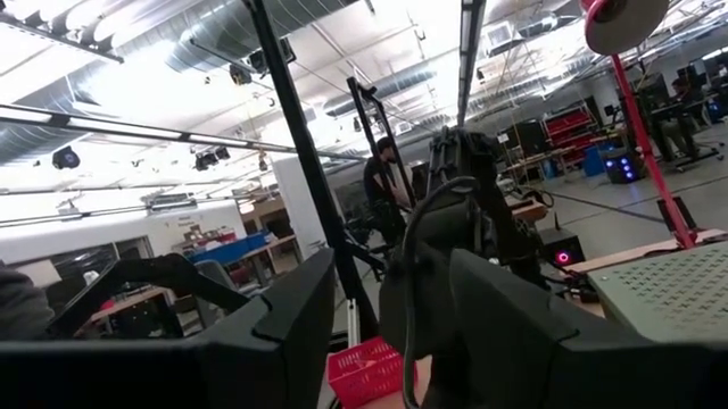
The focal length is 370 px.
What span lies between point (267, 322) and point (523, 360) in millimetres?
47

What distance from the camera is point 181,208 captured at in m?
5.026

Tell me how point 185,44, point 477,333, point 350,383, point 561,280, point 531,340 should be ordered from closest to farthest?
point 531,340, point 477,333, point 350,383, point 561,280, point 185,44

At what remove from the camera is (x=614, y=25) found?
628 millimetres

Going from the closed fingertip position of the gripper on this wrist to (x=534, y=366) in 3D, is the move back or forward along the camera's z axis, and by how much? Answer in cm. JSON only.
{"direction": "back", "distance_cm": 4.6}

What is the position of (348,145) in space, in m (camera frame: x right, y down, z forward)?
(-0.186, -0.763, 5.083)

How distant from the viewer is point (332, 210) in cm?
82.8

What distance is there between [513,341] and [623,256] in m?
0.901

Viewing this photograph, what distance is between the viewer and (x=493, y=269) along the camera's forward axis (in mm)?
88

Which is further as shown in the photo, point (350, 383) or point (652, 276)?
point (350, 383)

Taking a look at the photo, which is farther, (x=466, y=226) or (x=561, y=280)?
(x=561, y=280)

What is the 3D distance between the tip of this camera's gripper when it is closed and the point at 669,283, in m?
0.321

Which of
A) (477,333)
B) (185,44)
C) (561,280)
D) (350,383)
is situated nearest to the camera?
(477,333)

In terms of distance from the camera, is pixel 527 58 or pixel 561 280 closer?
pixel 561 280

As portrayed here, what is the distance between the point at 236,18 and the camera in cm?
256.0

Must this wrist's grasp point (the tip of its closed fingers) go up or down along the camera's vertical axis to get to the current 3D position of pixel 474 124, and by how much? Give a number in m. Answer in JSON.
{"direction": "up", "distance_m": 1.110}

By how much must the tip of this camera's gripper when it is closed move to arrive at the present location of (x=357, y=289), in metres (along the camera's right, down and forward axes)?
(-0.021, 0.179, 0.724)

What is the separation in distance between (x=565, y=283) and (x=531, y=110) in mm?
5122

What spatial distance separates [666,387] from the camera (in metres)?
0.039

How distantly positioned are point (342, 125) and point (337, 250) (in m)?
4.378

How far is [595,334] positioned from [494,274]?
28mm

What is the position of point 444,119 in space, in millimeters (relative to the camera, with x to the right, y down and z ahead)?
(1140, -1137, 5142)

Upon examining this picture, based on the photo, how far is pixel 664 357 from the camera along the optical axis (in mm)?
39

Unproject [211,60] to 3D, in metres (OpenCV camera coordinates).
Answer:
(-1.197, -1.116, 2.915)

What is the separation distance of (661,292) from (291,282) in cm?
34.2

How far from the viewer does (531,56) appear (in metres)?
4.923

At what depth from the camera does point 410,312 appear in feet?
0.844
